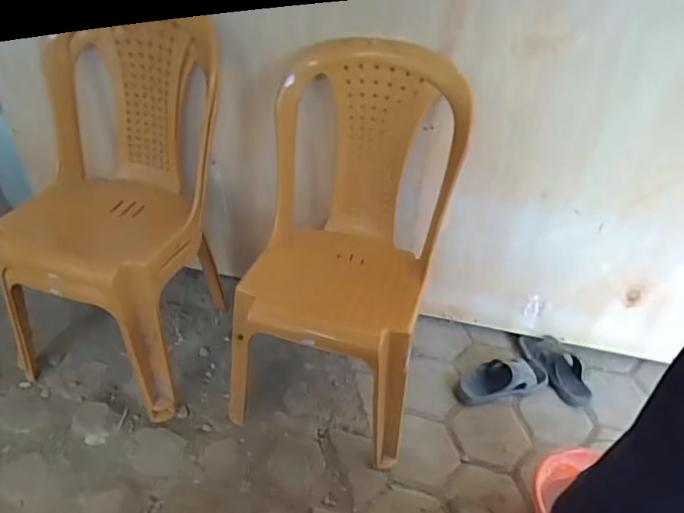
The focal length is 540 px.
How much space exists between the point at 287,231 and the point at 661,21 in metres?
0.872

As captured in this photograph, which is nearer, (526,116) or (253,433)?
(526,116)

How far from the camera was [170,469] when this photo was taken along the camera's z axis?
128.0 centimetres

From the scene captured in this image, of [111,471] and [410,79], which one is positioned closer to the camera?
[410,79]

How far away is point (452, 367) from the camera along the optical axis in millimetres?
1546

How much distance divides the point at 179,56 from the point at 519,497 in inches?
50.23

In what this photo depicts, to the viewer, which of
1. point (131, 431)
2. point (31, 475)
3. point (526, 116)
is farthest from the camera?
point (131, 431)

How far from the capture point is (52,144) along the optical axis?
1.399 m

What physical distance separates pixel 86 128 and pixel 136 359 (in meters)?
0.604

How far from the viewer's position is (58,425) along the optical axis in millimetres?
1346

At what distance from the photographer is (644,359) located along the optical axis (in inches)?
61.15

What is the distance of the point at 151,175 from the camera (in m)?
1.399

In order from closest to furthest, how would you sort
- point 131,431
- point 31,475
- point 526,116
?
point 526,116, point 31,475, point 131,431

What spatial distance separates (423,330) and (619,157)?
2.417ft

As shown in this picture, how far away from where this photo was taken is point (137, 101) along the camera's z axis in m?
1.302

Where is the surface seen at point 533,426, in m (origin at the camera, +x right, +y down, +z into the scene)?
(0.504, 0.447, 1.431)

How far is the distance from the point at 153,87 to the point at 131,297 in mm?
504

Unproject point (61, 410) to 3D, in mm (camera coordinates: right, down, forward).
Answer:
(-706, 388, 1373)

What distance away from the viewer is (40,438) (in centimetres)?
133.3

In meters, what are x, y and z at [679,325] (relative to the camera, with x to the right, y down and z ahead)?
(0.883, 0.180, 1.424)

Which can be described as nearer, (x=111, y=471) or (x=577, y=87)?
(x=577, y=87)

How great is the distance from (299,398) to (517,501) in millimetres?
582

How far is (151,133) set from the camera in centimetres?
133.6
